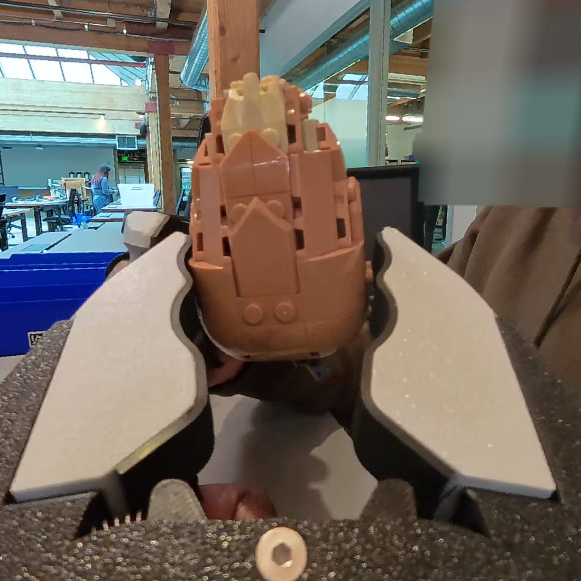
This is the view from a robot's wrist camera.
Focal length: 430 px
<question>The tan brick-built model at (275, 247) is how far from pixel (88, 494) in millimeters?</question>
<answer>62 mm</answer>
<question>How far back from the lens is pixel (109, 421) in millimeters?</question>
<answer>71 mm</answer>
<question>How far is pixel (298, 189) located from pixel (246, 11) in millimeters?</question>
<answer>1830 mm</answer>
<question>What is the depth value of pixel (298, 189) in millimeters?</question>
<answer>103 mm</answer>
